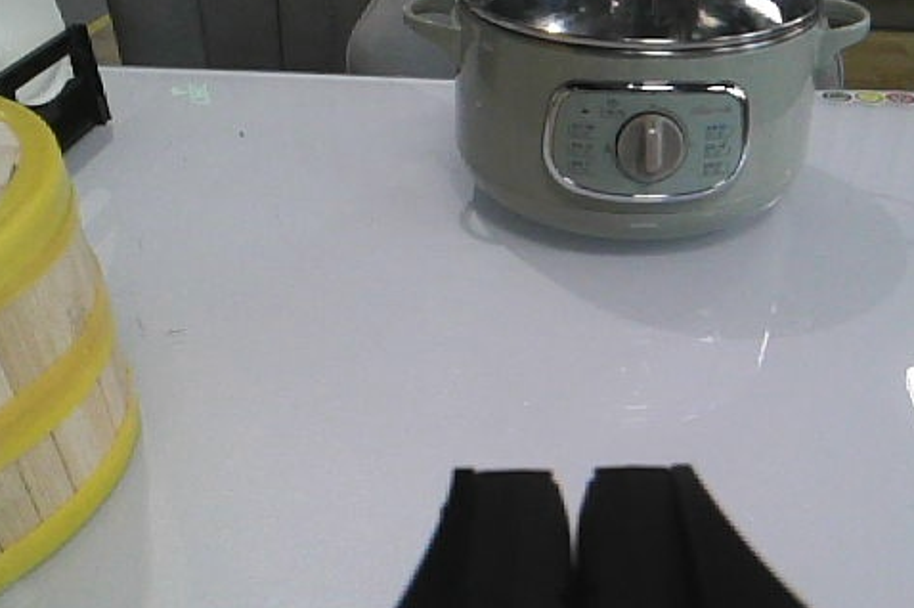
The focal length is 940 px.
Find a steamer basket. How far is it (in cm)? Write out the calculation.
Pixel: (48, 415)
Edges: (48, 129), (48, 555)
Size in the image = 555 - 129 = 426 px
Physical size: about 18.1 cm
Depth = focal length * physical size / size in the image = 940 * 18.1 / 426 = 39.9 cm
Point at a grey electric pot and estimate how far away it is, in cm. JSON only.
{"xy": [639, 58], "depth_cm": 53.0}
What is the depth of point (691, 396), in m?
0.491
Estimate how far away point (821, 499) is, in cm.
43.1
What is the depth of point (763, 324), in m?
0.549
